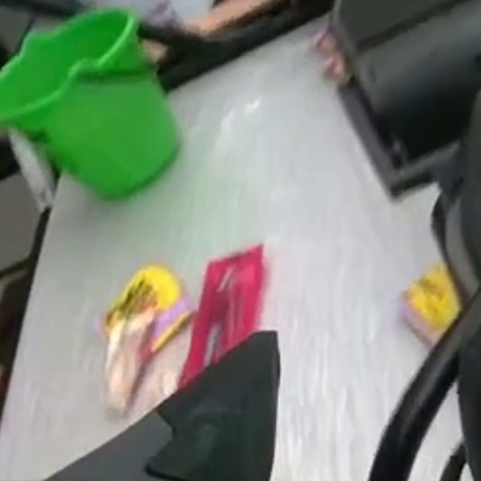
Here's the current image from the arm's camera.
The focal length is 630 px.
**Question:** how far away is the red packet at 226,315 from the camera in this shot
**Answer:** 45.4 centimetres

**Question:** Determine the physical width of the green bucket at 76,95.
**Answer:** 18.0 centimetres

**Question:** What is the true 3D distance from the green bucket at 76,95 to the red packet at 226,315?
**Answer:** 23.2 centimetres

